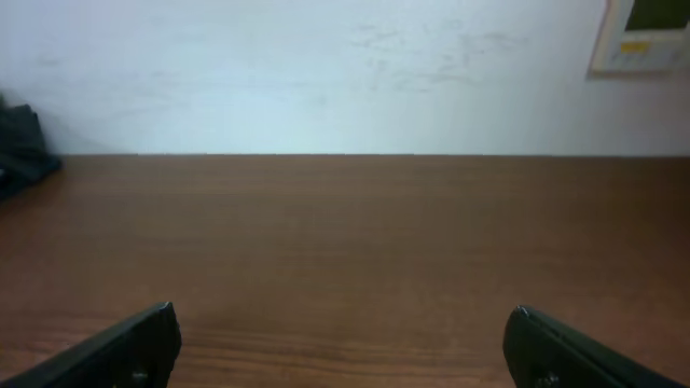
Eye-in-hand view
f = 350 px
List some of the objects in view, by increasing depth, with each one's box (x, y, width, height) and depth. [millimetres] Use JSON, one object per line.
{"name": "white wall-mounted device", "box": [591, 0, 99, 72], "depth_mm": 521}
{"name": "black cloth", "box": [0, 106, 61, 96], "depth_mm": 558}

